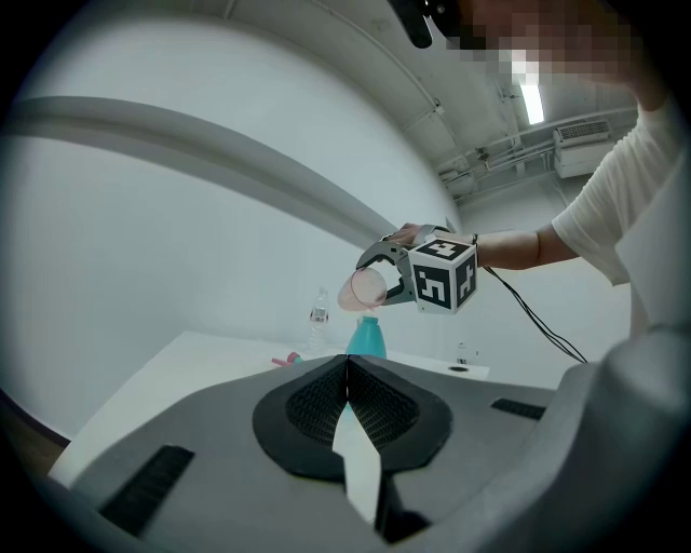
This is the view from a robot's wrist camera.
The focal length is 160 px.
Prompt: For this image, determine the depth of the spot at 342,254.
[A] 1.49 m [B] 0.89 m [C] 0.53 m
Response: [B]

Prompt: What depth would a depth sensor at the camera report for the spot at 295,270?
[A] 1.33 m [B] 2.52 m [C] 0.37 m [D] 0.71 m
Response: [D]

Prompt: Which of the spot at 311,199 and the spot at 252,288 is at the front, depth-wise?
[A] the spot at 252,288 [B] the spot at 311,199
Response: [A]

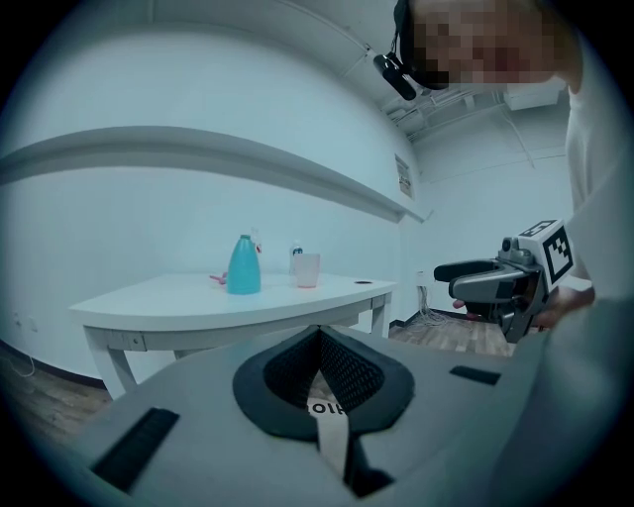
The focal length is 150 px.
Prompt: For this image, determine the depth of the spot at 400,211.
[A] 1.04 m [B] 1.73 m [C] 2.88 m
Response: [B]

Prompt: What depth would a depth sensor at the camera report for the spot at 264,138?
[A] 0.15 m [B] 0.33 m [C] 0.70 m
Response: [C]

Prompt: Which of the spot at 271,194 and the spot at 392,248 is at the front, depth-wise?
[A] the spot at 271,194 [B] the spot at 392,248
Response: [A]

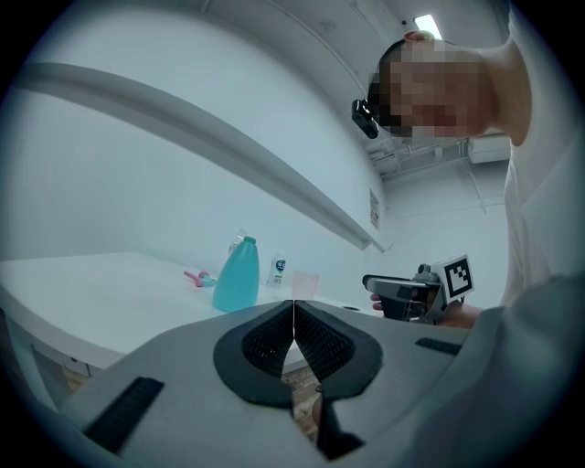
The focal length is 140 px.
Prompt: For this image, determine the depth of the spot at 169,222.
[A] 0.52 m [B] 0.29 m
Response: [A]

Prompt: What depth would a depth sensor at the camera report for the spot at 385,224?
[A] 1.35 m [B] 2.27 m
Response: [B]

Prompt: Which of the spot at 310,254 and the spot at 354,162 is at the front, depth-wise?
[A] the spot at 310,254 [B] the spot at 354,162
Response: [A]

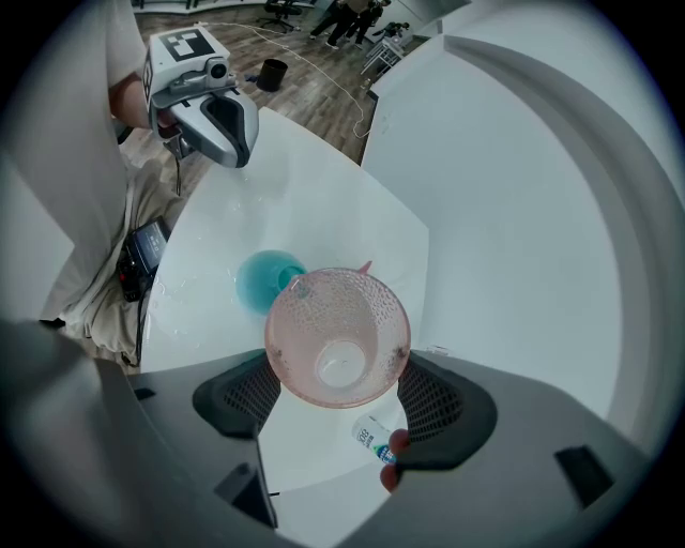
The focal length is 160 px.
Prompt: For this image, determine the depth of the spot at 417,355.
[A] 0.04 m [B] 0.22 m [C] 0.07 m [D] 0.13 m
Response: [C]

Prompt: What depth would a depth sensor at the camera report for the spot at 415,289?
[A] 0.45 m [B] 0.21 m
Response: [A]

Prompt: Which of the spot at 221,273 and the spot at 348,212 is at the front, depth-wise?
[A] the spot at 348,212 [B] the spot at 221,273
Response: [B]

